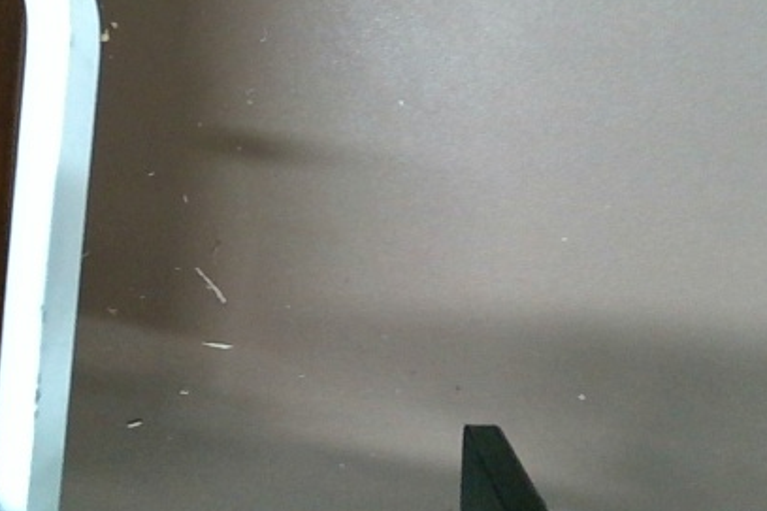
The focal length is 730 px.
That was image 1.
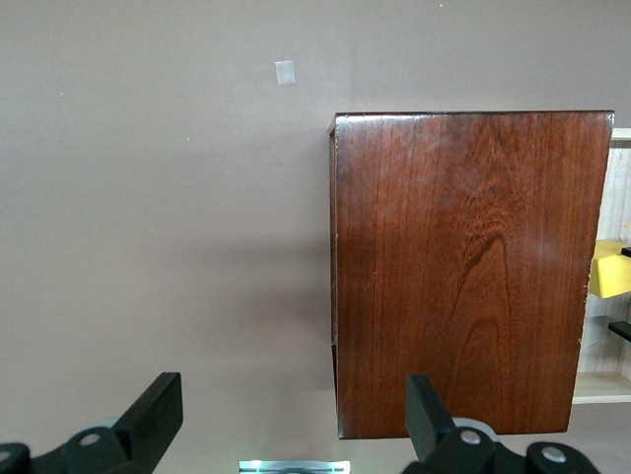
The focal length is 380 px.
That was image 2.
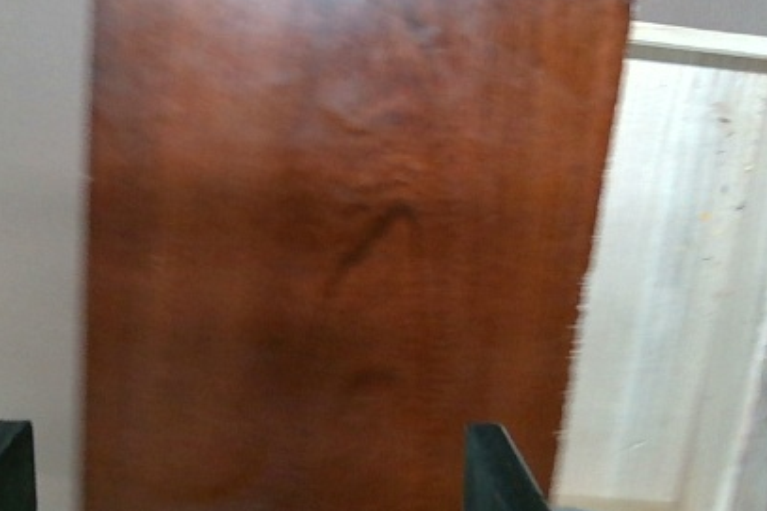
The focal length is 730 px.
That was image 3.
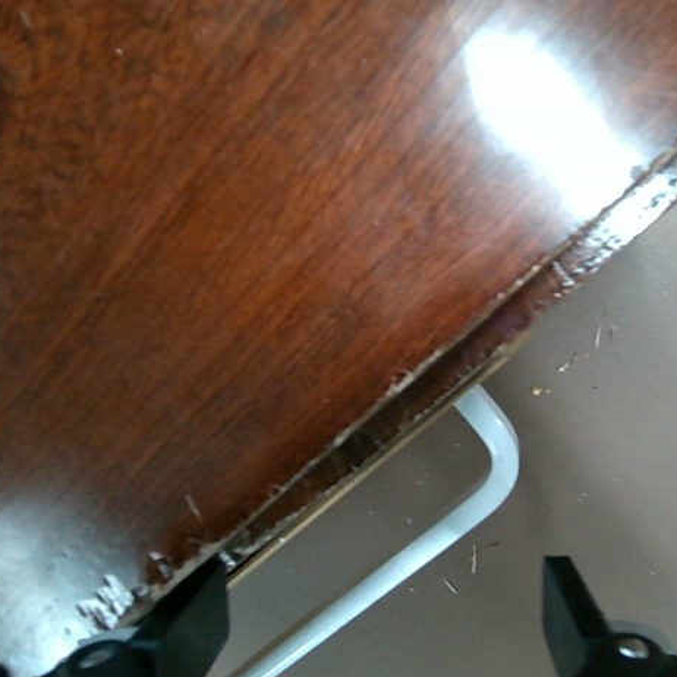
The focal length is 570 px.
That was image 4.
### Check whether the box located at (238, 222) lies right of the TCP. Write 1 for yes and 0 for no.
0

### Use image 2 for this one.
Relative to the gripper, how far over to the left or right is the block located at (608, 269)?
0.334 metres to the right

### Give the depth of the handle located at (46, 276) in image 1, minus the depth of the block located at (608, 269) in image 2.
-0.310 metres

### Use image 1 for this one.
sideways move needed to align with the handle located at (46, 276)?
0.029 metres to the left

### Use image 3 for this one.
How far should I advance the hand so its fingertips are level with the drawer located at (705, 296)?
approximately 0.299 metres

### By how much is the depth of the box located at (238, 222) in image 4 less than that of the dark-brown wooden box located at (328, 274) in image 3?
0.260 metres

